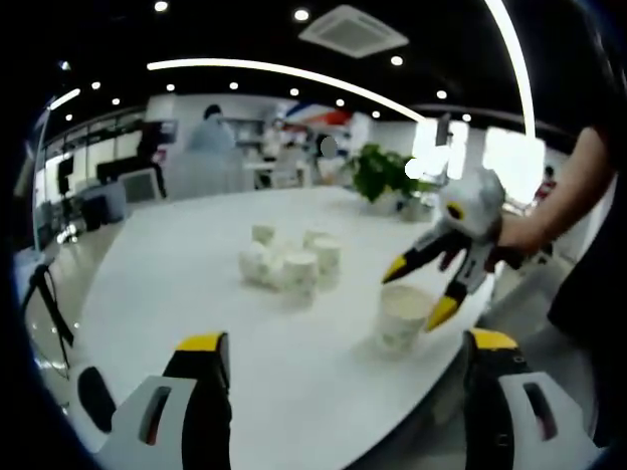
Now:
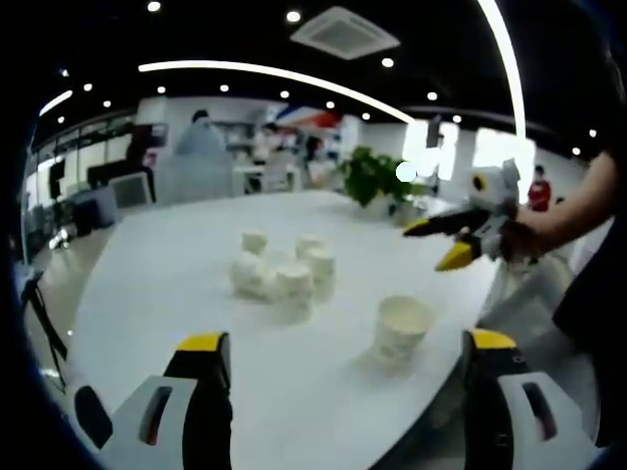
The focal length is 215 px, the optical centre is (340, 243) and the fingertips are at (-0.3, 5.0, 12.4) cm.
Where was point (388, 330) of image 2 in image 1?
[389, 317]
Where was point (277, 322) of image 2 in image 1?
[282, 310]
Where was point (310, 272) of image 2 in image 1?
[316, 260]
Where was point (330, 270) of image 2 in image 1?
[335, 259]
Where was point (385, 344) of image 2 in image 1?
[386, 332]
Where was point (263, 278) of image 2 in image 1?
[270, 268]
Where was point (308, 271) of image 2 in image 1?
[315, 260]
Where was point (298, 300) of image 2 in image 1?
[303, 289]
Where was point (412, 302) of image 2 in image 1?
[414, 290]
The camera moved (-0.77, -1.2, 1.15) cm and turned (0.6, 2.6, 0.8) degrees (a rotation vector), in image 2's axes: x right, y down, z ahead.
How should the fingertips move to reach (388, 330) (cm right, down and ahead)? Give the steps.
Match in image 1: (389, 317)
Lens distortion: too large to triangulate
Depth by eye ≈ 22.1 cm
Right of the camera ≈ 5.3 cm
Down from the camera ≈ 9.8 cm
From the fingertips = (right, down, depth) - fingertips = (5.3, 9.8, 22.1) - (-0.3, 5.0, 12.4) = (5.6, 4.8, 9.7) cm
Between the fingers? no
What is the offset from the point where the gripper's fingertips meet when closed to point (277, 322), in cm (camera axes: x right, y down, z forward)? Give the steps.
Match in image 1: (282, 310)
Lens distortion: small
Corrected for the turn = (282, 310) rotated by (-0.6, -2.6, -0.8) degrees = (272, 314)
Disparity in y = 314 - 322 = -8 px, too small to triangulate
Depth by eye ≈ 30.7 cm
Right of the camera ≈ -9.8 cm
Down from the camera ≈ 12.4 cm
From the fingertips = (right, down, depth) - fingertips = (-9.8, 12.4, 30.7) - (-0.3, 5.0, 12.4) = (-9.5, 7.4, 18.3) cm
Between the fingers? no
